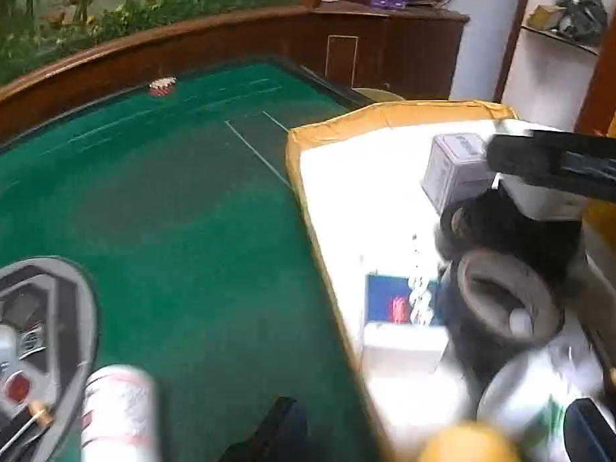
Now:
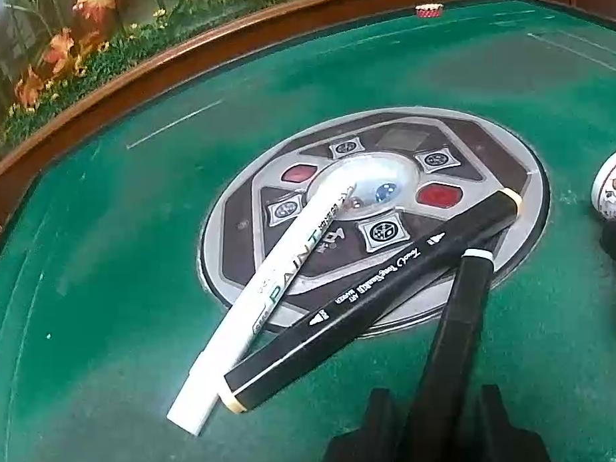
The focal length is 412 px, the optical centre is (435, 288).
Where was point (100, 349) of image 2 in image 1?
out of view
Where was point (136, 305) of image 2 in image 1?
out of view
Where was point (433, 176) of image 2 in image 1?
[21, 364]
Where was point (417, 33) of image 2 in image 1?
[126, 127]
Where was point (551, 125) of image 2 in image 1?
[133, 287]
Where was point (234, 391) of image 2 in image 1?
out of view
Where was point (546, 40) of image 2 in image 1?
[234, 131]
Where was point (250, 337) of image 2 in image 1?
out of view
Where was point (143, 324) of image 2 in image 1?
out of view
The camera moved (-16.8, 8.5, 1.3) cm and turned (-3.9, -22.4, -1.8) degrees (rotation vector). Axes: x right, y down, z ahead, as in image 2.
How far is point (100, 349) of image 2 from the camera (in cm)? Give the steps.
In image 1: out of view, so can't triangulate
Estimated depth ≈ 15.7 cm
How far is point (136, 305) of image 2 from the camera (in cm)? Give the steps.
In image 1: out of view, so can't triangulate
Estimated depth ≈ 17.5 cm
